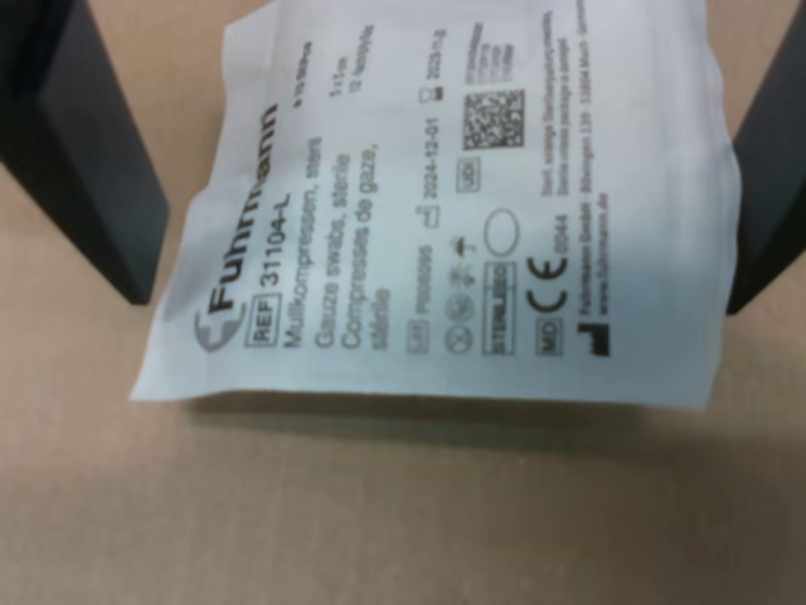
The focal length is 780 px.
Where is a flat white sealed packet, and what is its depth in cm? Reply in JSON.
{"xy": [454, 202], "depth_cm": 10.7}
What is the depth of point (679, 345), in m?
0.10
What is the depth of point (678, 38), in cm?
11.1
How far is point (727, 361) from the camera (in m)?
0.13
